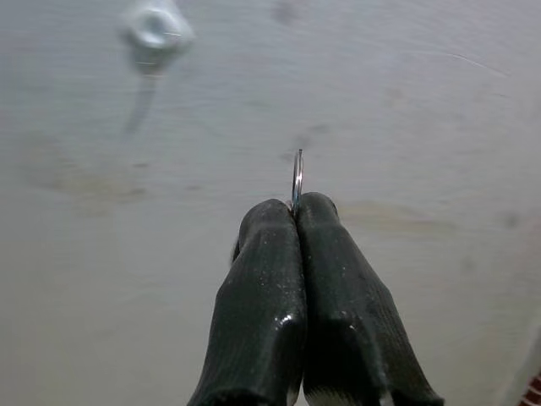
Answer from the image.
[INFO] pixel 203,85 depth: 300 millimetres
[INFO] depth at pixel 238,62: 293 millimetres
[INFO] pixel 301,128 distance from lens: 318 millimetres
[INFO] pixel 163,102 camera range: 305 millimetres
